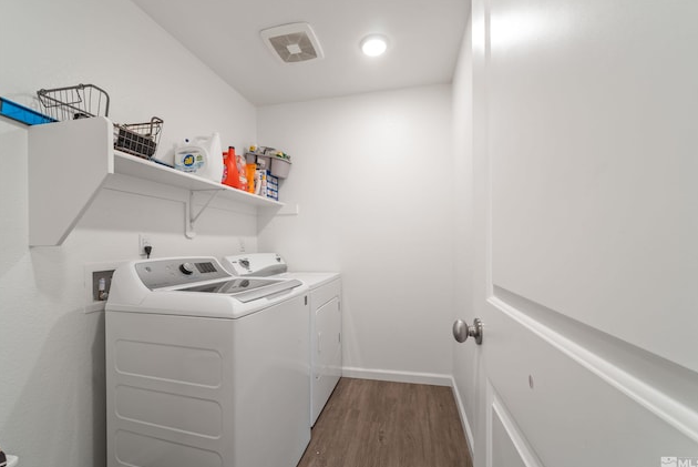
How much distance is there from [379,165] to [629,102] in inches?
92.3

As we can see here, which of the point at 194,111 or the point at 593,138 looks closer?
the point at 593,138

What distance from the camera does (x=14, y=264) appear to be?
1.05 meters

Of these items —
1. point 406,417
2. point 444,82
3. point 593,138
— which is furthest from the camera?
point 444,82

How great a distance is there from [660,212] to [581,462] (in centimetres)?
31

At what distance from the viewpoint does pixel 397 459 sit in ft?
5.25

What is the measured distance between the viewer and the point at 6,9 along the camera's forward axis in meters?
1.04

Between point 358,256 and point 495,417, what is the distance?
199 centimetres

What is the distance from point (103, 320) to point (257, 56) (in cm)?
197

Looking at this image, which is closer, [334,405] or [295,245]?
[334,405]

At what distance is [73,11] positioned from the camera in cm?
126

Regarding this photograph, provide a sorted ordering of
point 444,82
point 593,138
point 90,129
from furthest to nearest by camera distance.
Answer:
point 444,82 → point 90,129 → point 593,138

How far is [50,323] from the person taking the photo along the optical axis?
1.15 metres

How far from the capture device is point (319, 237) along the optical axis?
105 inches

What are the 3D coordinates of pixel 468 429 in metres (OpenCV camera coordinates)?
(0.76, 1.25, 1.72)

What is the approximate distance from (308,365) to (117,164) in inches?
59.1

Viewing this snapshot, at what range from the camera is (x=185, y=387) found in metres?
1.13

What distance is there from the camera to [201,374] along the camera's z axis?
1.11 metres

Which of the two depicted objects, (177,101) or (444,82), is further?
(444,82)

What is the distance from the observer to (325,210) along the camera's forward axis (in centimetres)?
267

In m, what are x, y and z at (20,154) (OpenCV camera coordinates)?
(-1.29, -0.31, 1.08)

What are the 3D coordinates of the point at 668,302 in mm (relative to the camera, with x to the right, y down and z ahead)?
(278, 60, 233)

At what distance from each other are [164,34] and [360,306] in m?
2.51
